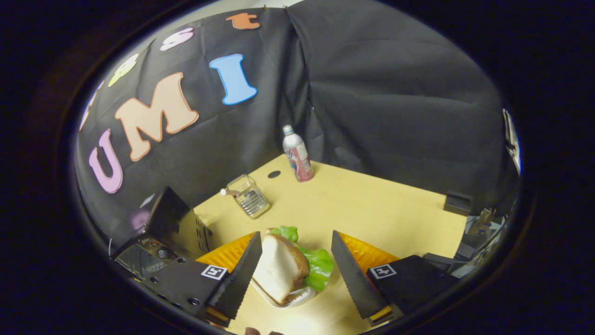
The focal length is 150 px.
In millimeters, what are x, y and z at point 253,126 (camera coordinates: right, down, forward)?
(-220, -251, 657)

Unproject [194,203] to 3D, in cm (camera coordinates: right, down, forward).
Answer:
(-49.1, 15.7, 56.5)

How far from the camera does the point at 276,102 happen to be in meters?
0.671

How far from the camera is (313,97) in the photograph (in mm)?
810

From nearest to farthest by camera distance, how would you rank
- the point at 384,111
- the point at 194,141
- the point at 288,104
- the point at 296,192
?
the point at 296,192
the point at 194,141
the point at 384,111
the point at 288,104

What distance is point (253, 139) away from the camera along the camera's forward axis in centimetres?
67.4

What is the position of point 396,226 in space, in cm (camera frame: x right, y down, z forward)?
(18.5, 11.8, 23.6)

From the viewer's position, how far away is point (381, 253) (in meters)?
0.087

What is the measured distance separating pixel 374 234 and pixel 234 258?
25.1cm

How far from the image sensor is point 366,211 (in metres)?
0.296

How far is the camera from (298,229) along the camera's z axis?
311 millimetres

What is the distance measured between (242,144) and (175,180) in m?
0.370

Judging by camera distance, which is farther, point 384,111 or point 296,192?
point 384,111

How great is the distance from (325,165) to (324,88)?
0.556 m

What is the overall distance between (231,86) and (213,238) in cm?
69.0

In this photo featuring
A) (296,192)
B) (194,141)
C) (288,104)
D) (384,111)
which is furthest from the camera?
(288,104)

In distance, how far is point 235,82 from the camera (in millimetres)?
531

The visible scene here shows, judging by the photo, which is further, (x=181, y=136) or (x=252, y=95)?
(x=252, y=95)

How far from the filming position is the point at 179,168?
0.494 meters

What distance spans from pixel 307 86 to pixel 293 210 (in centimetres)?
80.4

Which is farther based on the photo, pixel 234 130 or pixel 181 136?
pixel 234 130

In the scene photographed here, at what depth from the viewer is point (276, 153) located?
0.764 metres

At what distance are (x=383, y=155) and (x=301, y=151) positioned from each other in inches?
21.58
